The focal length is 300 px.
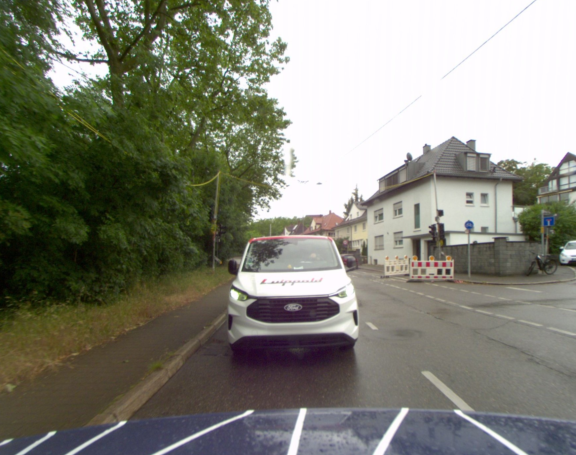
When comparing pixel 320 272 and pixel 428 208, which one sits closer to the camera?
pixel 320 272

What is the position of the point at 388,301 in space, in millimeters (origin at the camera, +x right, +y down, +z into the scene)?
(3320, 2461, 9517)

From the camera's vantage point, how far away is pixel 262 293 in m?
4.13

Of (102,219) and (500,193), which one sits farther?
(500,193)

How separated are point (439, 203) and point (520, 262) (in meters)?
10.7

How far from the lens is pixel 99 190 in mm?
6664

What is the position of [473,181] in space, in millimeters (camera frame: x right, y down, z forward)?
(15536, -3726, 24877)

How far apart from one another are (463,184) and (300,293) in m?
25.5

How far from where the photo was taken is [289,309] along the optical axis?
384 centimetres

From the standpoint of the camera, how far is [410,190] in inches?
1075

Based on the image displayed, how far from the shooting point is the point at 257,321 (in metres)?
3.84

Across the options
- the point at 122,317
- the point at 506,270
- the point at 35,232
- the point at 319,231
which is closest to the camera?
the point at 35,232

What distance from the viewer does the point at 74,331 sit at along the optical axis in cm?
490

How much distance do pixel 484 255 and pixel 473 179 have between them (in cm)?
1214

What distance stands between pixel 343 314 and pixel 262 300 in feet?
3.63

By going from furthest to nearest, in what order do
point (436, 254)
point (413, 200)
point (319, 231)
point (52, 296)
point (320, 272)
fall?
point (319, 231)
point (413, 200)
point (436, 254)
point (52, 296)
point (320, 272)

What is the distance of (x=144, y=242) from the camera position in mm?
7404

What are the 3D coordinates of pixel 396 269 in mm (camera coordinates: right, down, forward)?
(6724, 2625, 18007)

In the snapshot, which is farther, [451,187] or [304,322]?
[451,187]

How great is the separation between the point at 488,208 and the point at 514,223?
2.99 meters

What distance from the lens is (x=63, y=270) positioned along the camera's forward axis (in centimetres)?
703

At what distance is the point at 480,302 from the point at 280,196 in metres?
22.3

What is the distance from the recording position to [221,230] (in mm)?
16644
